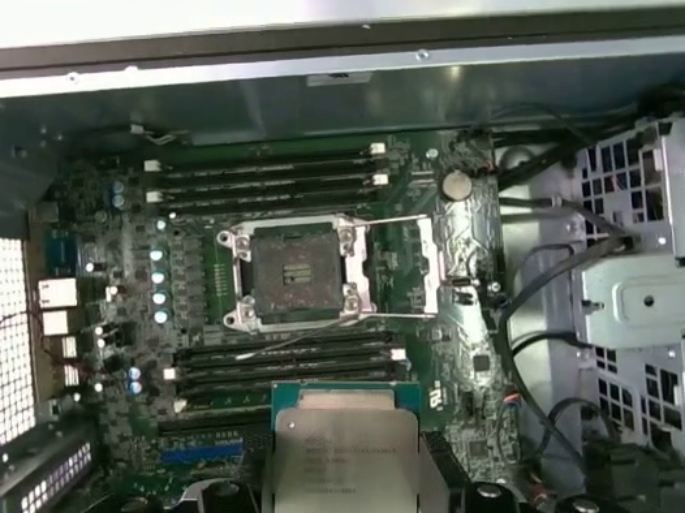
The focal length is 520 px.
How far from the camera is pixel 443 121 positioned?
34.1 cm

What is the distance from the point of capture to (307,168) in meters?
0.349

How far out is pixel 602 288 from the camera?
284 mm

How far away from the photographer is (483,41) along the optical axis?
20.7cm

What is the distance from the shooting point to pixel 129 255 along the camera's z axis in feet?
1.115

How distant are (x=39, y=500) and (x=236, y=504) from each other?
22.0 cm

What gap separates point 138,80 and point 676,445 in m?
0.337

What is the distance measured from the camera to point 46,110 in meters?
0.242

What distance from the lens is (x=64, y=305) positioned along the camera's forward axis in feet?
1.012

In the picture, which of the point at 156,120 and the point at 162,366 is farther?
the point at 162,366

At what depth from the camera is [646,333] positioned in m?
0.286

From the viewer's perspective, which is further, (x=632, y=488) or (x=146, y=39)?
(x=632, y=488)

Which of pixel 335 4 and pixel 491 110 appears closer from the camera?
pixel 491 110

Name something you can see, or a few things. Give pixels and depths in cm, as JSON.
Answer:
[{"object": "cpu", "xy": [344, 470], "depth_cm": 15.3}, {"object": "socket", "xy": [293, 272], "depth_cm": 34.8}]

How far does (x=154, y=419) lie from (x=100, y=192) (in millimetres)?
158

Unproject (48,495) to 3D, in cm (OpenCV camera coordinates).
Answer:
(-15.7, 12.8, 26.8)

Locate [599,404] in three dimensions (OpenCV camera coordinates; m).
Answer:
(0.182, 0.105, 0.375)

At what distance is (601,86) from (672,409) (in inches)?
7.29
